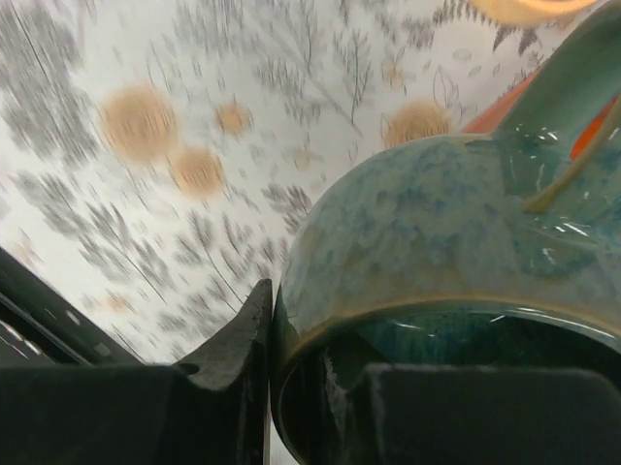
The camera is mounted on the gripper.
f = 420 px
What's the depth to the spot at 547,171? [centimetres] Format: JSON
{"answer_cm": 9.4}
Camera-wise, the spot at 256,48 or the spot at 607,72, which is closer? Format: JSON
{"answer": "spot at 607,72"}
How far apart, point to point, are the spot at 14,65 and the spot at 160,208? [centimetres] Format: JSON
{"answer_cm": 10.6}
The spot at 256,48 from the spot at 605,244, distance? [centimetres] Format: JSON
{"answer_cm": 21.0}
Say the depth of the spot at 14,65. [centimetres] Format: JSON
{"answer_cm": 21.5}
